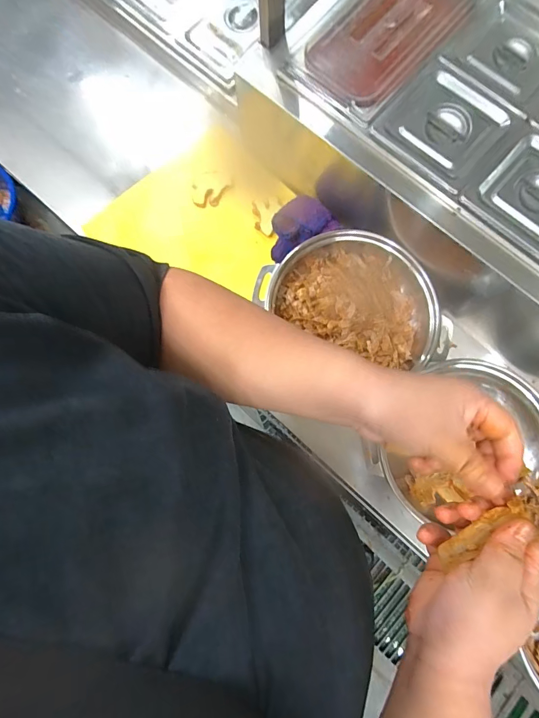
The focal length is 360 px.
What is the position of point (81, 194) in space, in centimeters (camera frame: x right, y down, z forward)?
(-37.8, -32.1, 83.1)

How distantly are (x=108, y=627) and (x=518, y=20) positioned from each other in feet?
3.133

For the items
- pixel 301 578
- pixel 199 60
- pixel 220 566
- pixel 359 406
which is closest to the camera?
pixel 220 566

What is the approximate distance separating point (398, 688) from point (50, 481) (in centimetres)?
28.3

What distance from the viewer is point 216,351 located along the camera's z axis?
0.319 m

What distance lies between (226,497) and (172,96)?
101.9 cm

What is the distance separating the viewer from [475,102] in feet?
2.000

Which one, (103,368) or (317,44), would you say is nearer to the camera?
(103,368)

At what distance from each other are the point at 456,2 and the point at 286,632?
92.1cm

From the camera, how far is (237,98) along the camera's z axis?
89.1 cm

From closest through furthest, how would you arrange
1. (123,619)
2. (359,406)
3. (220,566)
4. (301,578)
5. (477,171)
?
(123,619), (220,566), (301,578), (359,406), (477,171)

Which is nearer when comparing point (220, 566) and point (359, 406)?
point (220, 566)

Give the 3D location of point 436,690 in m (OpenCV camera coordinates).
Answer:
(0.112, 0.224, 0.207)

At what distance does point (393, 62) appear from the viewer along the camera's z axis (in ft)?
2.100

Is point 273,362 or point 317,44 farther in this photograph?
point 317,44

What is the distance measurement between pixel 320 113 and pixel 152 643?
77.6cm

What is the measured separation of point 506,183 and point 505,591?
0.582 m

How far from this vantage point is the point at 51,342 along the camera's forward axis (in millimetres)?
194

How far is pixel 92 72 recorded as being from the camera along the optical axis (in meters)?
0.922

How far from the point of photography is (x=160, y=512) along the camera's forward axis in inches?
7.13

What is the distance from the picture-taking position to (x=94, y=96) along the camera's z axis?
956 millimetres

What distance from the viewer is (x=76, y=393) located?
186mm

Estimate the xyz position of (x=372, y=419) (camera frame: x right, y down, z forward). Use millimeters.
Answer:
(84, 52, 281)
